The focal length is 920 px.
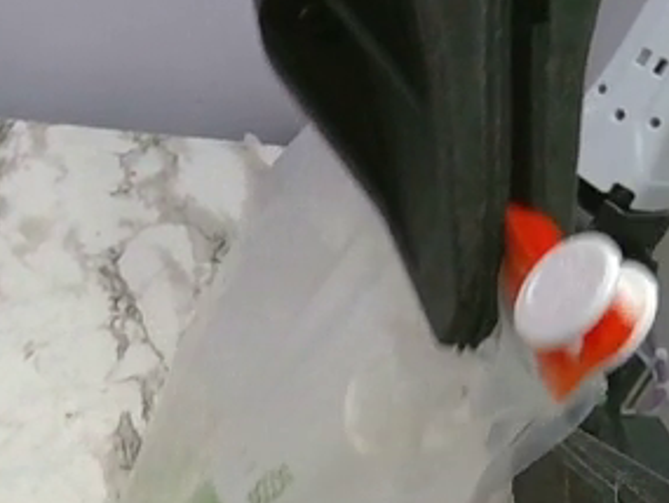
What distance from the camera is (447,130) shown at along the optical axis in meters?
0.137

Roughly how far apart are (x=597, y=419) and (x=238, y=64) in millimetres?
386

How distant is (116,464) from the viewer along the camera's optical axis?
17.65 inches

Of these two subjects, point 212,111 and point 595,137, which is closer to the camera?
point 595,137

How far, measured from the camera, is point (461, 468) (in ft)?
0.477

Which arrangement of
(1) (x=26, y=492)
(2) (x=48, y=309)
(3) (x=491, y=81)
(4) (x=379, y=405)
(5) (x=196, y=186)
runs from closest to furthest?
(3) (x=491, y=81) < (4) (x=379, y=405) < (1) (x=26, y=492) < (2) (x=48, y=309) < (5) (x=196, y=186)

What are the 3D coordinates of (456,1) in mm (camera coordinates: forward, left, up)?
(133, -17, 35)

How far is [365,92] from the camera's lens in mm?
171

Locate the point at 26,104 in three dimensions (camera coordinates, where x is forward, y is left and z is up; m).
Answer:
(0.711, 0.239, 0.113)

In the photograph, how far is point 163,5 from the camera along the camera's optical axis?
2.282 feet

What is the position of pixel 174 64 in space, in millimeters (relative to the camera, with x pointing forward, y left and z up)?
(724, 125, 144)

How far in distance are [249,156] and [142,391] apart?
0.280m

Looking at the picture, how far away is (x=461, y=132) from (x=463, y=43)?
0.041 feet

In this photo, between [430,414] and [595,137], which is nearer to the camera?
[430,414]

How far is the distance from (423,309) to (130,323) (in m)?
0.409

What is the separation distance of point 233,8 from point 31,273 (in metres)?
0.278

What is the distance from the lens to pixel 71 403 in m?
0.473

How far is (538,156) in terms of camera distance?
13.8 cm

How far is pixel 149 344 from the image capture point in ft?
1.724

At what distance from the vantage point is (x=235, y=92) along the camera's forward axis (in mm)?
753

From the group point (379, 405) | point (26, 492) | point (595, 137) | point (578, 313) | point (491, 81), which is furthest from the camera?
point (595, 137)

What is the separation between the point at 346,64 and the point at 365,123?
0.045ft

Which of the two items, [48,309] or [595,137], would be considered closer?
[595,137]
